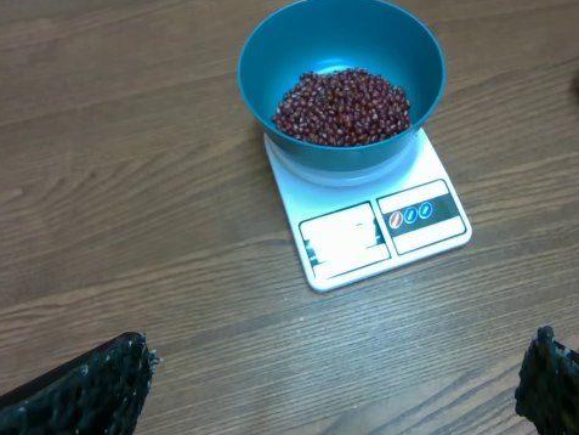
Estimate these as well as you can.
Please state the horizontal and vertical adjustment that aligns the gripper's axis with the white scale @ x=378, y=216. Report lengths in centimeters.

Right by 3.1 cm and down by 8.2 cm.

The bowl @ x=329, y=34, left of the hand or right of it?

Left.

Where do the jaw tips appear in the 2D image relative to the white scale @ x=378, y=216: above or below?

Below.

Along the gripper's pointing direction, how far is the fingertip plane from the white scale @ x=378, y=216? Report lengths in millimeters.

246 mm.

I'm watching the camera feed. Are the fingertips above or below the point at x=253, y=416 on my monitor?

Above.

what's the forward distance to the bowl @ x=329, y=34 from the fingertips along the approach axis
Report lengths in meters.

0.344 m.

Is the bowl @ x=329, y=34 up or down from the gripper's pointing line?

Up.

